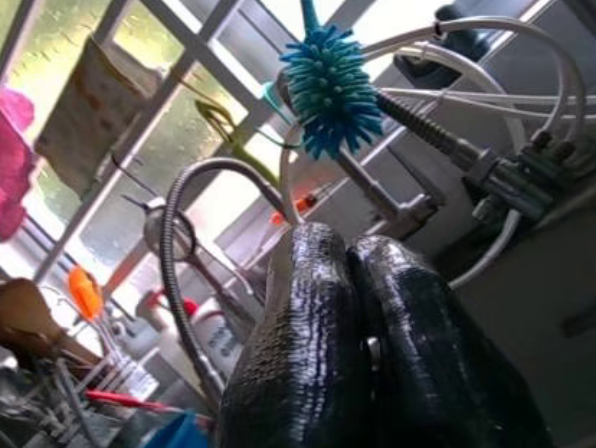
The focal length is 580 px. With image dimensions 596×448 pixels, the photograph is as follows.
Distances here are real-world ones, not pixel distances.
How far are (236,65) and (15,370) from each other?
520 mm

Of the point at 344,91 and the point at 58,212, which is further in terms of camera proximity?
the point at 58,212

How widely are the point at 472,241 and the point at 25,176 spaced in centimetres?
65.8

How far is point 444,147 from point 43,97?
0.685m

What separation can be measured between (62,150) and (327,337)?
0.818 meters

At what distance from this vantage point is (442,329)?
0.065 m

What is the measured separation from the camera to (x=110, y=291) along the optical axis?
0.906m

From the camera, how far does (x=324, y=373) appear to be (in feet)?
0.202

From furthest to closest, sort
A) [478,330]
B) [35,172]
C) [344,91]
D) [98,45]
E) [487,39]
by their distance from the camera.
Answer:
1. [35,172]
2. [98,45]
3. [487,39]
4. [344,91]
5. [478,330]

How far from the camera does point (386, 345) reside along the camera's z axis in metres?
0.067

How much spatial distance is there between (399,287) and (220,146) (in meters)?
0.636

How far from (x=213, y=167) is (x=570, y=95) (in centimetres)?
36.3

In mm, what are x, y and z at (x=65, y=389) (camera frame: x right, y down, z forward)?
(-319, 226, 787)

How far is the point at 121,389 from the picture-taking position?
0.837m

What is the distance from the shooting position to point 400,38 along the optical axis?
0.422m

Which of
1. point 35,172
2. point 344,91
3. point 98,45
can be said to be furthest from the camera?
point 35,172

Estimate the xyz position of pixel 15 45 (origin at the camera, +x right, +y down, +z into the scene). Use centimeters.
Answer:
(-39.1, -24.7, 78.3)

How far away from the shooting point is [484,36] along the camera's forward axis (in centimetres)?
52.4

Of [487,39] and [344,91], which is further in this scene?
[487,39]

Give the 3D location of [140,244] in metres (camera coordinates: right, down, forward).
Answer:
(-0.234, 0.029, 0.848)

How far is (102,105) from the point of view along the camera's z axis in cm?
73.8

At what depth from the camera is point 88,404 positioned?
80.4 centimetres

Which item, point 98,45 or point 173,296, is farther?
point 98,45
